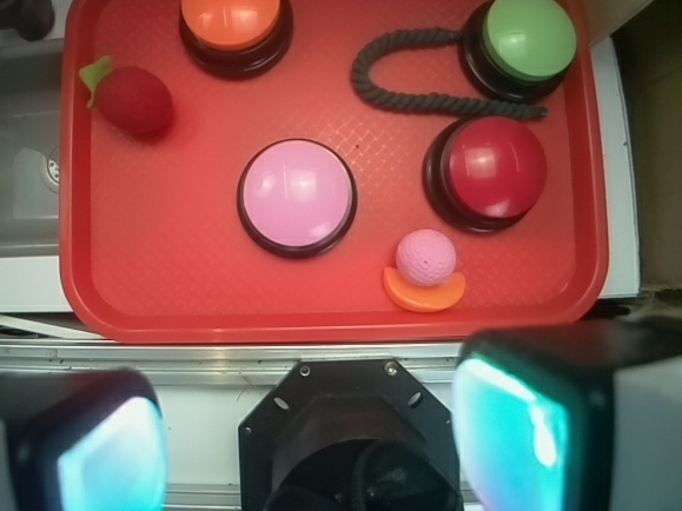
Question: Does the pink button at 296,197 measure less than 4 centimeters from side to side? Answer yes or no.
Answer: no

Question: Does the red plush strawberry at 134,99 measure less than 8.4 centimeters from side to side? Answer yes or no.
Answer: yes

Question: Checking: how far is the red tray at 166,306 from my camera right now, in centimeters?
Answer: 28.3 centimeters

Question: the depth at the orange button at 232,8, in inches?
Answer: 10.3 inches

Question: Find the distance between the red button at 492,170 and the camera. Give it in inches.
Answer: 10.0 inches

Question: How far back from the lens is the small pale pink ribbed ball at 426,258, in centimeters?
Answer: 25.3 centimeters

